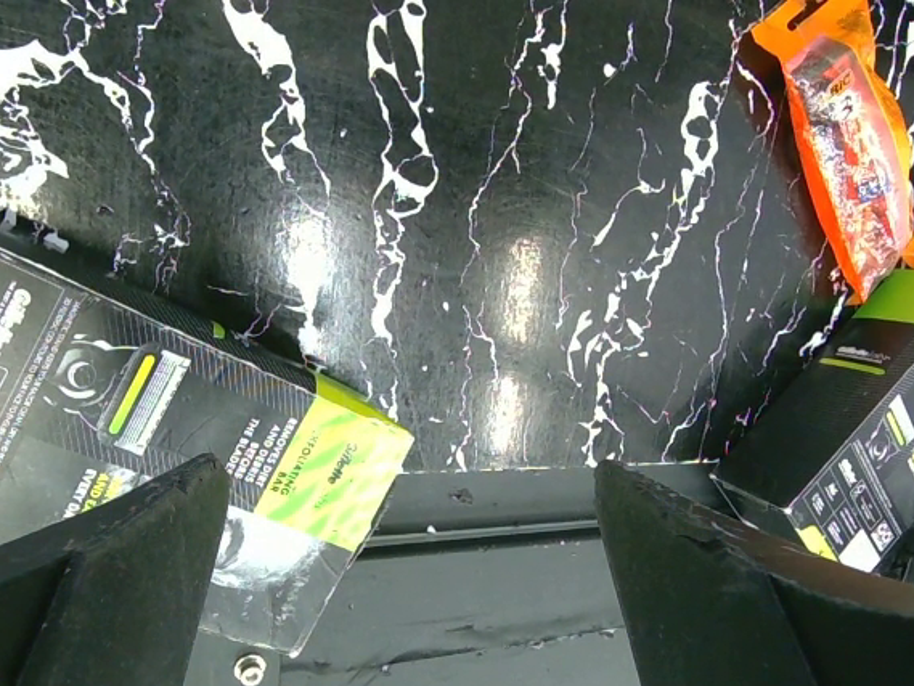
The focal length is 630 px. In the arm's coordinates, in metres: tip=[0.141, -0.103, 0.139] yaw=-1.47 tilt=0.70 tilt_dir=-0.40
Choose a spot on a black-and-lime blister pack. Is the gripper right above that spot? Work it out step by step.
Black-and-lime blister pack: at (61, 386)
Where the gripper would land: (328, 386)
Gap right in the image ≈ -0.084 m
Gap up in the image ≈ 0.008 m
Image right, in the arm's axes = (cos(yaw), sin(yaw)) = (cos(-1.47), sin(-1.47)) = (0.101, -0.995)
Image up, in the arm's axes = (-sin(yaw), cos(yaw)) = (0.995, 0.101)
Move = gap right × image right + gap up × image up = -0.084 × (0.101, -0.995) + 0.008 × (0.995, 0.101) = (-0.001, 0.084) m
New position = tip + move = (0.141, -0.103) + (-0.001, 0.084) = (0.140, -0.019) m
Length of the move = √((-0.001)² + 0.084²) = 0.084 m
Lined up (within 0.02 m)? 0.084 ≥ 0.02, so no
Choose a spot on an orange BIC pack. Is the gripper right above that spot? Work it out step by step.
Orange BIC pack: at (847, 116)
Where the gripper would land: (328, 386)
Gap right in the image ≈ 0.276 m
Gap up in the image ≈ 0.112 m
Image right, in the arm's axes = (cos(yaw), sin(yaw)) = (cos(-1.47), sin(-1.47)) = (0.101, -0.995)
Image up, in the arm's axes = (-sin(yaw), cos(yaw)) = (0.995, 0.101)
Move = gap right × image right + gap up × image up = 0.276 × (0.101, -0.995) + 0.112 × (0.995, 0.101) = (0.139, -0.263) m
New position = tip + move = (0.141, -0.103) + (0.139, -0.263) = (0.280, -0.366) m
Length of the move = √(0.139² + (-0.263)²) = 0.297 m
Lined up (within 0.02 m)? 0.297 ≥ 0.02, so no
